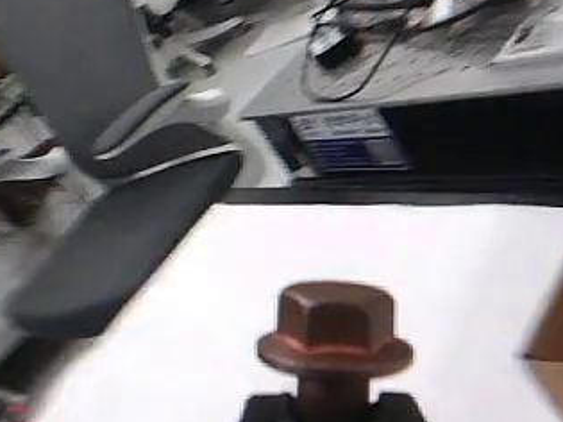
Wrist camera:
Question: Tell me the distance from the viewpoint to the copper bolt located at (335, 333). (Unit: mm)
Answer: About 105 mm

Question: What is the depth value of the spot at pixel (11, 269) in mm?
Answer: About 2466 mm

Question: I want to know how far the spot at pixel (512, 11) is from the camera. (Unit: mm)
Answer: About 706 mm

